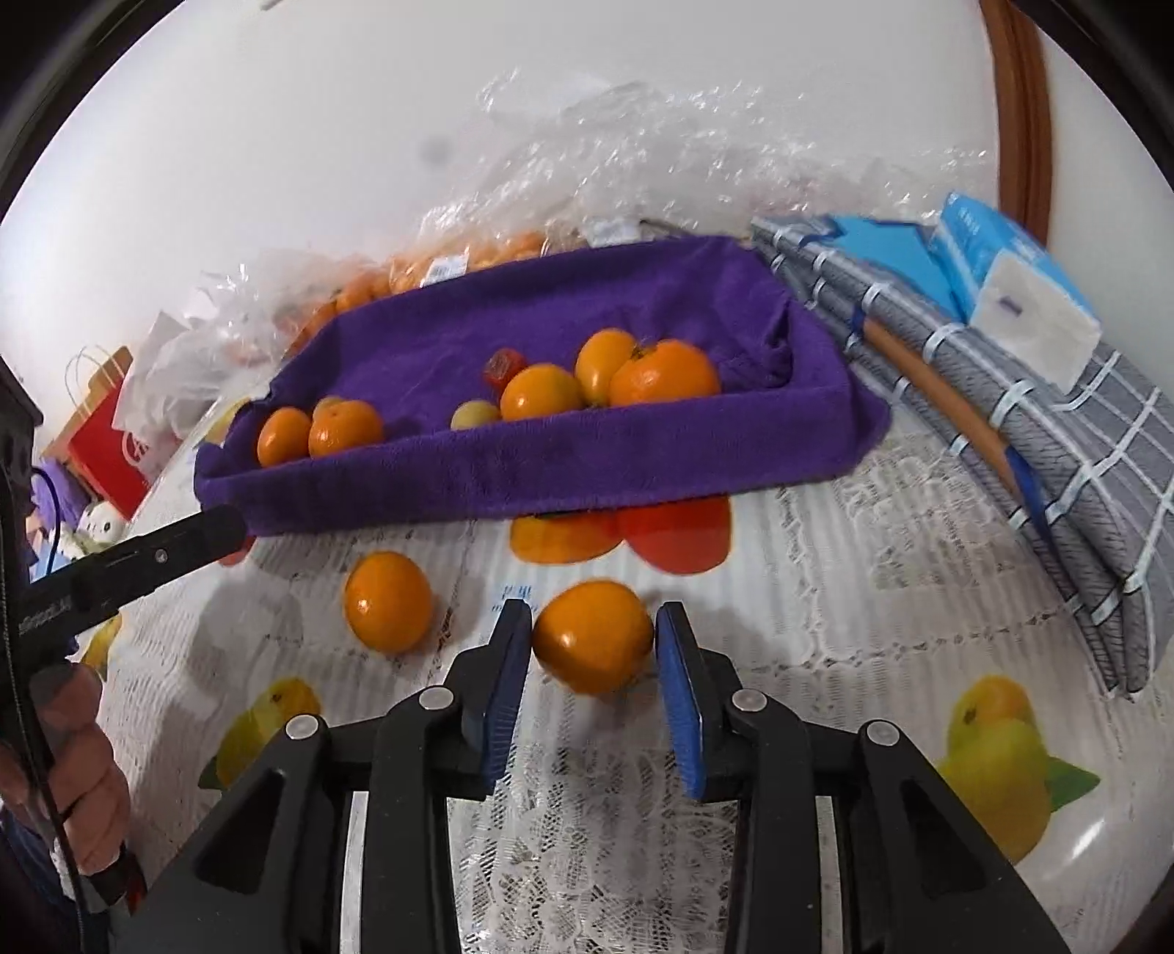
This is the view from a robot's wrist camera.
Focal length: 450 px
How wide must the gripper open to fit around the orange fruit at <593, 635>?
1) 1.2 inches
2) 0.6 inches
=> 1)
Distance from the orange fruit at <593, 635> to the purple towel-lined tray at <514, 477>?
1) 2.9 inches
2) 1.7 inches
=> 1)
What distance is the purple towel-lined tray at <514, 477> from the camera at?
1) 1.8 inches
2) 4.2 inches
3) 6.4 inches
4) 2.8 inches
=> 3)
